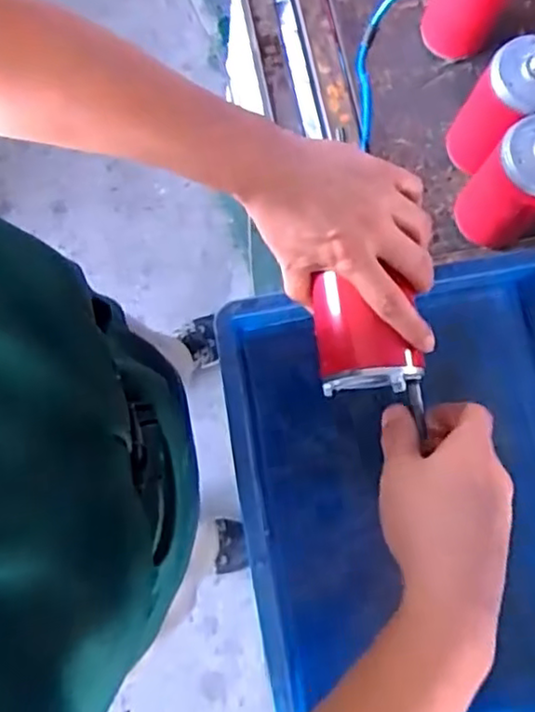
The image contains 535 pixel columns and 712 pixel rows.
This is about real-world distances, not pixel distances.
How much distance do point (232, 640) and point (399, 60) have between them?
3.859 feet

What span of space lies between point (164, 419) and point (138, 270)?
103.3 centimetres

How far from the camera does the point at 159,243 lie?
1498 millimetres

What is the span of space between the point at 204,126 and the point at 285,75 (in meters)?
0.372

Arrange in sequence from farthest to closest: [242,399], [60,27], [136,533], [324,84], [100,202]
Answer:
[100,202]
[324,84]
[242,399]
[136,533]
[60,27]

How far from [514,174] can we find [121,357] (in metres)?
0.363

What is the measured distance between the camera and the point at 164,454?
50.7 cm

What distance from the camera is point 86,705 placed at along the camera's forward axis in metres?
0.438

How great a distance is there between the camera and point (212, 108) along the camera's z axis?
410 mm

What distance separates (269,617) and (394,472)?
0.570 ft

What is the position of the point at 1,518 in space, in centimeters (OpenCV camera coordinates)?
(-11.6, 6.8, 29.9)

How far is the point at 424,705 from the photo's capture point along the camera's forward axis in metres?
0.349

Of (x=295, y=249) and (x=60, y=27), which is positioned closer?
(x=60, y=27)

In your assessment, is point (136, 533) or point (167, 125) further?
point (136, 533)

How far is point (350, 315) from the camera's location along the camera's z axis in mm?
491

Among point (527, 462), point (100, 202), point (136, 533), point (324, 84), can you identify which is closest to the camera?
point (136, 533)

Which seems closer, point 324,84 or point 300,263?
point 300,263

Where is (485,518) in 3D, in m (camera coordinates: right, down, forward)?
(0.126, 0.090, 0.390)

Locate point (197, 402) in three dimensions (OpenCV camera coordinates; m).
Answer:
(-0.143, 0.087, 1.366)

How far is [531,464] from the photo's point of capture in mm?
603

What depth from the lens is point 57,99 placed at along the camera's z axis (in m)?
0.392

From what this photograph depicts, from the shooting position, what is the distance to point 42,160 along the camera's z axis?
147.7 centimetres

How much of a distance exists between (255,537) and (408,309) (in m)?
0.218
